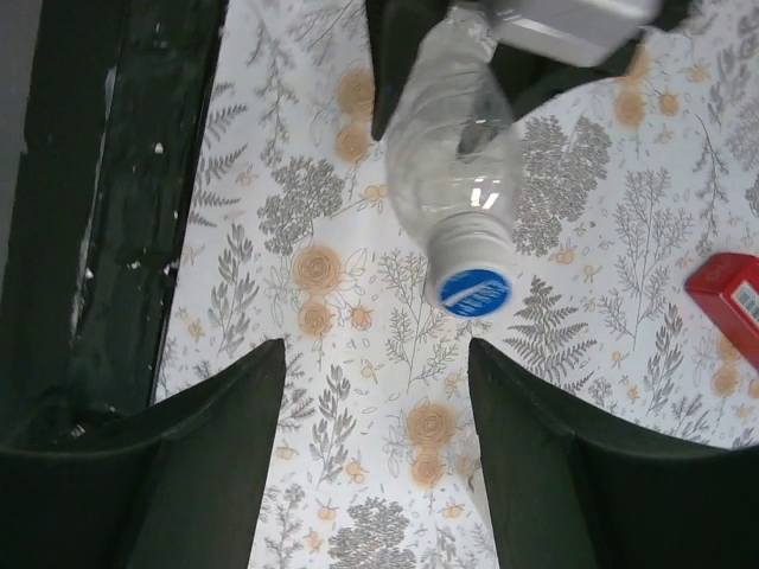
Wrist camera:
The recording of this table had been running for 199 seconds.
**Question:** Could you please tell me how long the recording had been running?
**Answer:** 199 seconds

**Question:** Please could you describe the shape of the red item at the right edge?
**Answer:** It looks like a rectangular box with straight edges.

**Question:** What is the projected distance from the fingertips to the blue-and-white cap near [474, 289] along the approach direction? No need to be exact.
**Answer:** 21 mm.

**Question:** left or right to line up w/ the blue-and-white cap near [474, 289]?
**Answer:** Right.

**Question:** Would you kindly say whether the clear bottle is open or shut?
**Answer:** Shut

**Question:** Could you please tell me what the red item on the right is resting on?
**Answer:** A plant-patterned cloth

